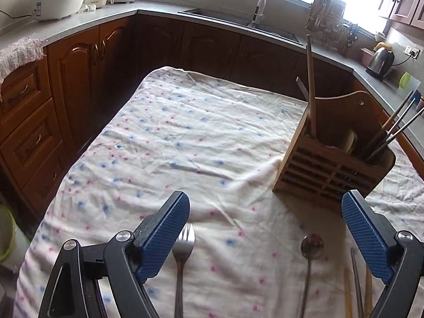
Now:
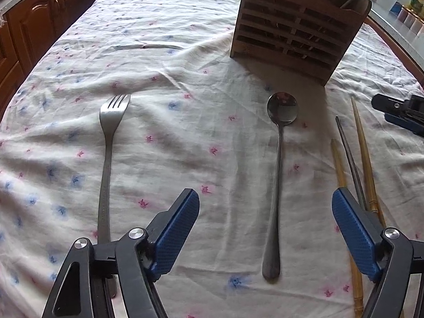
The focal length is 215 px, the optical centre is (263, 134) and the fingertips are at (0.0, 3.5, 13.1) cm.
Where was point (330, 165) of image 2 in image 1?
[341, 289]
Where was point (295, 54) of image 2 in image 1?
[326, 195]
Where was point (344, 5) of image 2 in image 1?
[372, 155]
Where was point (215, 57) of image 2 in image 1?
[260, 192]
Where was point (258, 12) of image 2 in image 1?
[302, 164]
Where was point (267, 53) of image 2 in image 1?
[303, 192]
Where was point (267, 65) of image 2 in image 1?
[301, 201]
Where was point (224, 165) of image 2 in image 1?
[268, 292]
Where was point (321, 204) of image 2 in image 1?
[331, 316]
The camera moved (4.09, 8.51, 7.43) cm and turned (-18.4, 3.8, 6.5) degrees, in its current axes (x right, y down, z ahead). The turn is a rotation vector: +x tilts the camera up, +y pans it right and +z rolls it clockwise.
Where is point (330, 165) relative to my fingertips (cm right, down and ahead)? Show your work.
In image 1: (341, 289)
Lens distortion: too large to triangulate
Estimated depth ≈ 20.9 cm
Right of the camera ≈ 6.8 cm
Down from the camera ≈ 3.2 cm
From the fingertips = (right, down, depth) − fingertips = (6.8, 3.2, 20.9) − (0.0, 3.5, 13.1) = (6.8, -0.3, 7.8) cm
Would the fingertips close on that exact spot? no
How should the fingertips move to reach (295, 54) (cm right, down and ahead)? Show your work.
In image 1: (326, 195)
Lens distortion: too large to triangulate
Estimated depth ≈ 27.0 cm
Right of the camera ≈ 4.3 cm
Down from the camera ≈ -10.6 cm
From the fingertips = (right, down, depth) − fingertips = (4.3, -10.6, 27.0) − (0.0, 3.5, 13.1) = (4.3, -14.1, 13.9) cm
Would the fingertips close on that exact spot? no
